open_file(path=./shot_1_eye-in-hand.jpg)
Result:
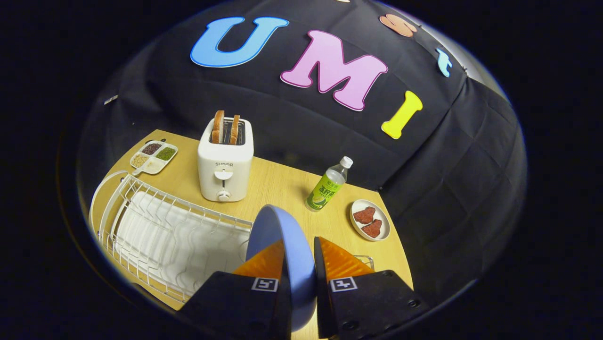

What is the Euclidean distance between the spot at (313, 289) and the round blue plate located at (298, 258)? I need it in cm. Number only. 2.9
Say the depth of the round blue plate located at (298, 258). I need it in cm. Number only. 9.4
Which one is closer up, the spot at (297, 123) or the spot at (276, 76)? spot at (276, 76)
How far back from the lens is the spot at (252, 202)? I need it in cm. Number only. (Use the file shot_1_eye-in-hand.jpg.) 39.1
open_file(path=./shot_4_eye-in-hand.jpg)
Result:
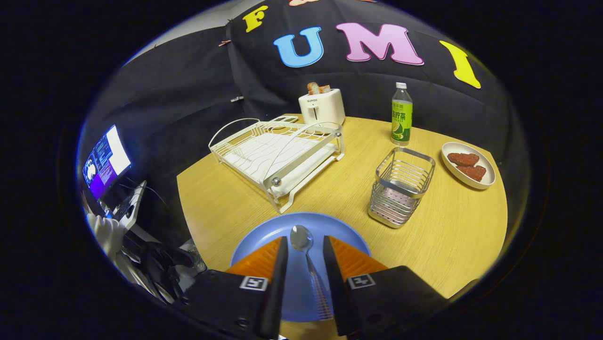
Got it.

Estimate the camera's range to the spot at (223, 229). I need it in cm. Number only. 27.2
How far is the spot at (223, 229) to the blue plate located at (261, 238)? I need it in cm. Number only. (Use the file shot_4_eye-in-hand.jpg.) 12.0
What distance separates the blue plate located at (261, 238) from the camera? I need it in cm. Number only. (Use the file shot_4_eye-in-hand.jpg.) 21.5
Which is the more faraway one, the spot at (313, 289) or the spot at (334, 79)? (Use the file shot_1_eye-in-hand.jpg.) spot at (334, 79)
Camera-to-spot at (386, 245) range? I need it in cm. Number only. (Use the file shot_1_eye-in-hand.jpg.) 45.0
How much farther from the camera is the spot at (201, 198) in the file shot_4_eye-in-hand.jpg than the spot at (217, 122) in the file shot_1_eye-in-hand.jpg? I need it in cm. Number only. 10.9
